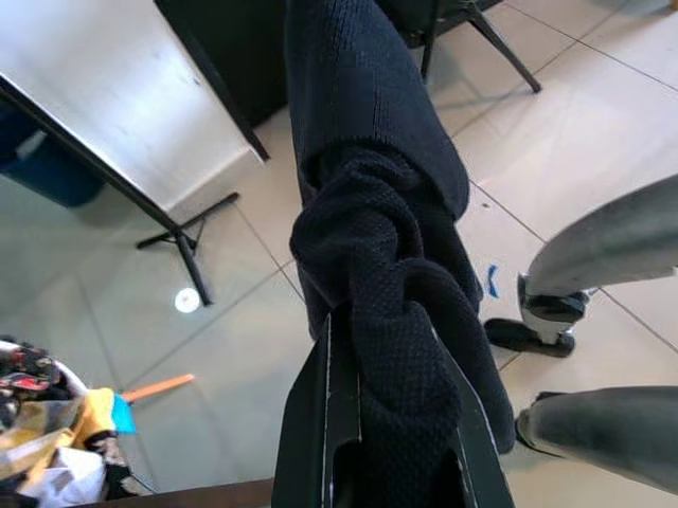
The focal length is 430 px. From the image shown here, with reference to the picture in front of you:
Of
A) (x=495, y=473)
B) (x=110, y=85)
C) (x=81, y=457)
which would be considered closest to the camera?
(x=495, y=473)

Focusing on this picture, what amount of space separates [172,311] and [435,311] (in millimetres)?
1168

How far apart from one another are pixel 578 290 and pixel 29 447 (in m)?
0.782

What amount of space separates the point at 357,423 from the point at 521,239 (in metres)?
1.127

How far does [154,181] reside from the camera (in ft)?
3.679

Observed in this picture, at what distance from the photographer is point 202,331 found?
111.7cm

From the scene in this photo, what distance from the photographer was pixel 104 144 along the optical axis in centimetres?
99.8

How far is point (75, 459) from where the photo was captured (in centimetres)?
64.8

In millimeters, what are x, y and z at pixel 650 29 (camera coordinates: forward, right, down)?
(1218, 885, -638)

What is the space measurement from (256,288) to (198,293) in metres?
0.153

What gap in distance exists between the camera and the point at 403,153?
0.376 feet

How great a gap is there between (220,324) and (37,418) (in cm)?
50.0

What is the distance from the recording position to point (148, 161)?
1.081 m

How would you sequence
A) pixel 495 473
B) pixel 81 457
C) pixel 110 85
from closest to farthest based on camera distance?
pixel 495 473
pixel 81 457
pixel 110 85

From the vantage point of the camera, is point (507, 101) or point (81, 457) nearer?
point (81, 457)

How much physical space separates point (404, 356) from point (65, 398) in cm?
82.5

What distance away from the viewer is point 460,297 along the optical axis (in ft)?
0.326

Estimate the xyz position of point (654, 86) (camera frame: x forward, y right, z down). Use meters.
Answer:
(1.157, 0.851, -0.452)

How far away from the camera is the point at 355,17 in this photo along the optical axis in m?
0.128

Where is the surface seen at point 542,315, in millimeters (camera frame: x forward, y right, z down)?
(690, 327, 102)

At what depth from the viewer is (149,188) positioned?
3.695 ft

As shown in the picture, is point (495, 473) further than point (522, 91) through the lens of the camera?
No

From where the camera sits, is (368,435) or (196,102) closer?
(368,435)
